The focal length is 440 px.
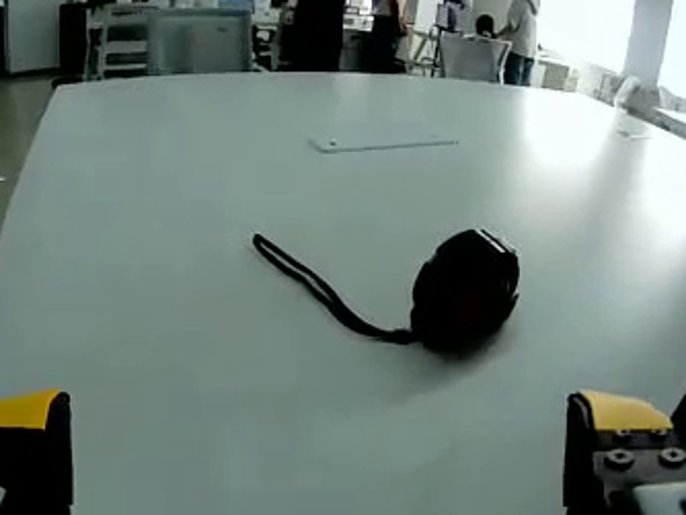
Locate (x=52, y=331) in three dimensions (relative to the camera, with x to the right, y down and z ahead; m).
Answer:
(-0.221, 0.064, 0.277)

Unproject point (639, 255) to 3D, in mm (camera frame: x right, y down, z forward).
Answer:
(418, 11, 510)

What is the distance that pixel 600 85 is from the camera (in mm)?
4627

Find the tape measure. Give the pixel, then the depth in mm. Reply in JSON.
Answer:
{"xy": [465, 288], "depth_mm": 302}

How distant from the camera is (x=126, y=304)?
12.59 inches

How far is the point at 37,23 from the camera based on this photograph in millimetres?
3563

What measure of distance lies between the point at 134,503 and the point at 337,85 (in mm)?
1090

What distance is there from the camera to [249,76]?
1070 millimetres

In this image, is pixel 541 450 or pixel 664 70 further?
pixel 664 70

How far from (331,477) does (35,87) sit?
5.074 m

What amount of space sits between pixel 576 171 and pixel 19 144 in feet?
10.613

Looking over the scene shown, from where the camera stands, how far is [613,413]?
0.090m

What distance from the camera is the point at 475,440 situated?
0.264m

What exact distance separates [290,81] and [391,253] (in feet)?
2.667

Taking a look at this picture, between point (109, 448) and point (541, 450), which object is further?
point (541, 450)

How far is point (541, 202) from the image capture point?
612mm

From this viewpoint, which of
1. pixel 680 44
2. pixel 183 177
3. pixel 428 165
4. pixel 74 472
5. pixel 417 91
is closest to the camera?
pixel 74 472

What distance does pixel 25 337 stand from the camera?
0.264 meters
